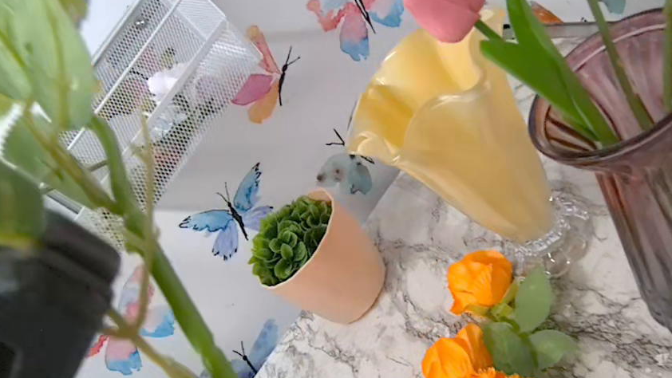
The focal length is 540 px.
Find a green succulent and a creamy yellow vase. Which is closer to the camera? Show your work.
Green succulent: pixel (287, 239), depth ≈ 65.6 cm
Creamy yellow vase: pixel (436, 116), depth ≈ 38.8 cm
Depths: 38.8 < 65.6
Closer to the camera: creamy yellow vase
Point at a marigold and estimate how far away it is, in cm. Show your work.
Position in the image: (484, 273)
Edge pixels: (449, 284), (511, 279)
Span in the image = √((511 - 449)² + (284 - 279)²) = 62 px
Actual span ≈ 6.1 cm
Depth = focal length × actual span / span in the image = 540 × 6.1 / 62 = 53.1 cm
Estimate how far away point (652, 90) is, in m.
0.306
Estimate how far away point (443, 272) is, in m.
0.625
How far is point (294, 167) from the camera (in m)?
0.811
